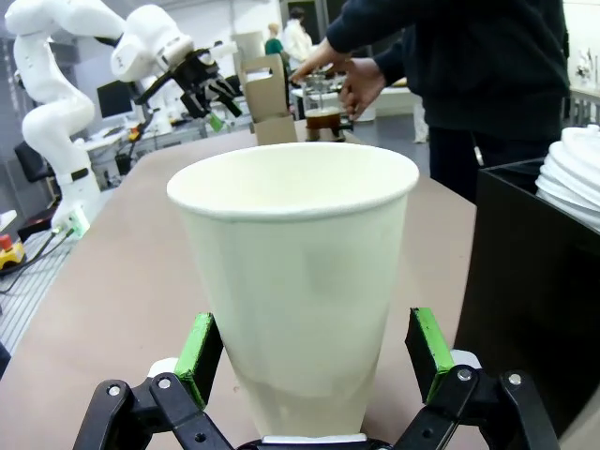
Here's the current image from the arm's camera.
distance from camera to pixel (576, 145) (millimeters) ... 129
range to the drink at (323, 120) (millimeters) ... 773
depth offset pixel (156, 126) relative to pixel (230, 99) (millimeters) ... 1430
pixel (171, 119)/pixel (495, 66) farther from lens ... pixel (171, 119)
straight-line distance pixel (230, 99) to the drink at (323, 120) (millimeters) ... 222
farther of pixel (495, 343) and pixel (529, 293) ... pixel (495, 343)
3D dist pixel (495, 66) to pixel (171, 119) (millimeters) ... 2902
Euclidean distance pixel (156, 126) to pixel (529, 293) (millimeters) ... 2426
